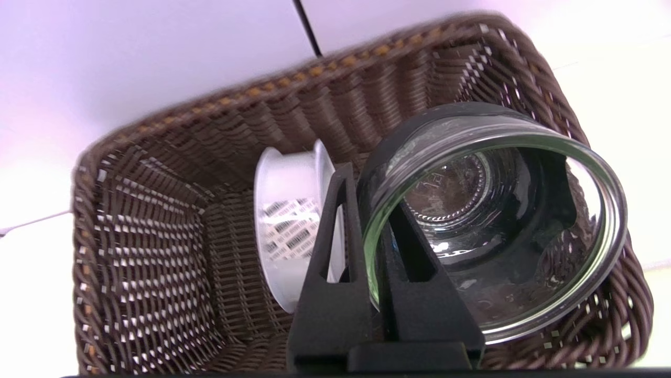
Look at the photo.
depth of the surface at x=64, y=203	13.4 inches
the surface at x=637, y=162 depth estimate	10.1 inches
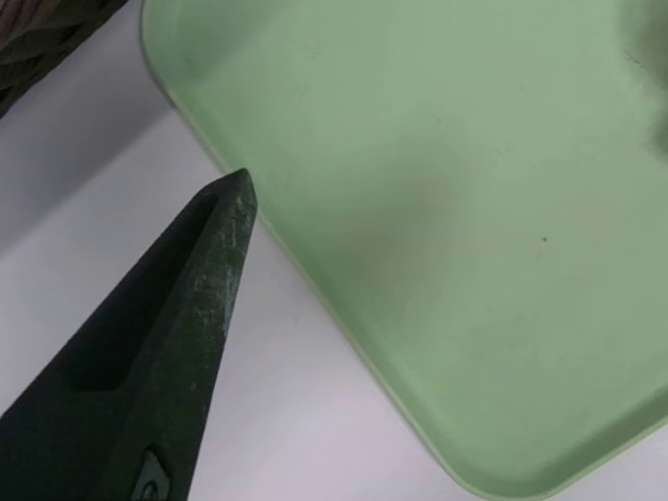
depth of the surface at x=366, y=431	11.2 inches
the surface at x=114, y=388 depth estimate	3.2 inches
